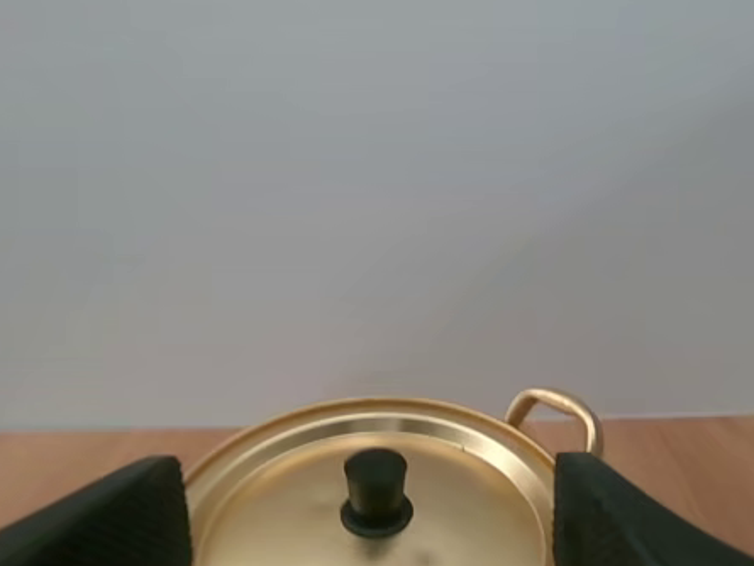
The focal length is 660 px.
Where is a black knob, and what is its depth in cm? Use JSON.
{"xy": [375, 492], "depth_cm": 23.4}
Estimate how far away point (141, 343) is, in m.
0.429
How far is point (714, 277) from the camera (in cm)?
41.6
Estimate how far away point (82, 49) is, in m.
0.352
